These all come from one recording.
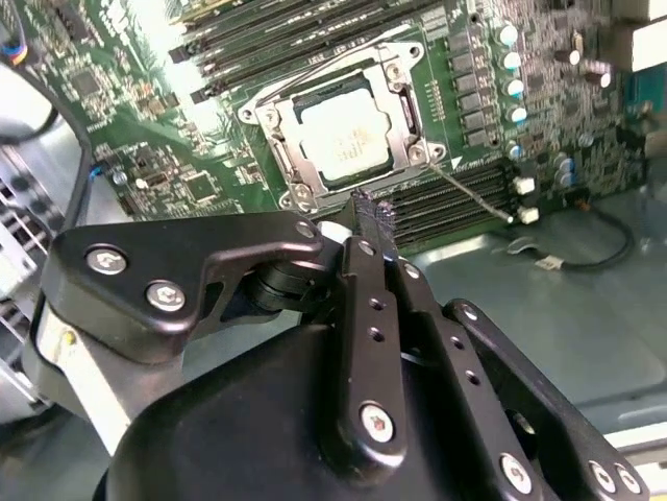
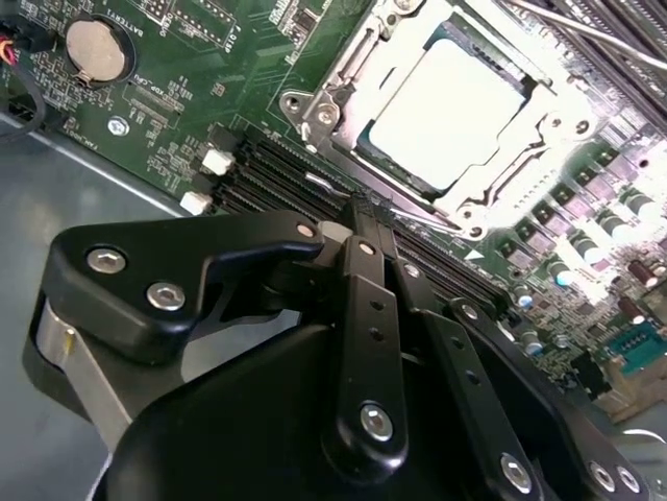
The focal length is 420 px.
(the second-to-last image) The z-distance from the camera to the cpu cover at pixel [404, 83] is 216 millimeters.
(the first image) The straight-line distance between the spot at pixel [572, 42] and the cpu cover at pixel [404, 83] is 87 millimeters.
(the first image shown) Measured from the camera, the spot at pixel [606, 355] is 170 millimeters away.
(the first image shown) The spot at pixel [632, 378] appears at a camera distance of 158 millimeters.
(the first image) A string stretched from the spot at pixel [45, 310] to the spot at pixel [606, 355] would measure 195 millimeters.
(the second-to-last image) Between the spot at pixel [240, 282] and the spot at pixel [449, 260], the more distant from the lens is the spot at pixel [449, 260].
